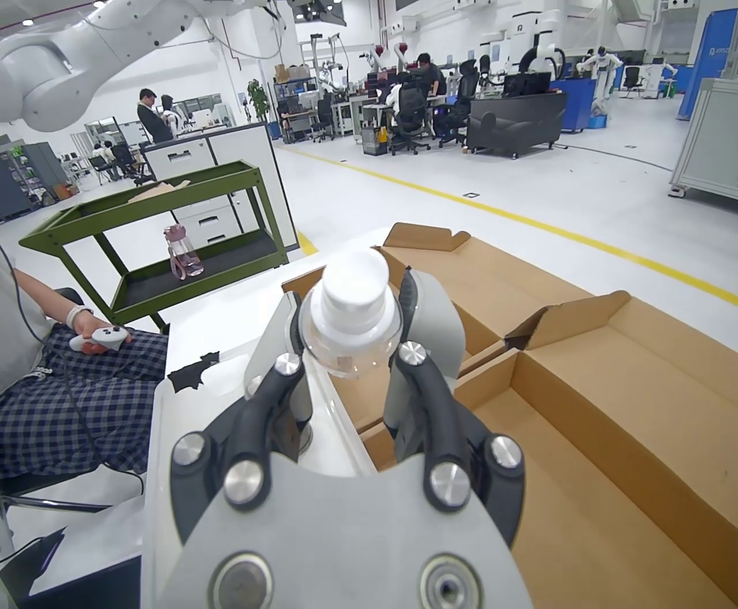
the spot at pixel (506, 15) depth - 4.0 meters
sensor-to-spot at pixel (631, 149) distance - 3.1 meters
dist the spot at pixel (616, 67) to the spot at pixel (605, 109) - 0.9 meters
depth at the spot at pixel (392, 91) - 3.5 meters
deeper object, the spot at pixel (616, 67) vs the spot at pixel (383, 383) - the spot at pixel (616, 67)
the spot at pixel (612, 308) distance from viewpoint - 0.4 meters
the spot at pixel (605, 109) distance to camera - 4.2 meters
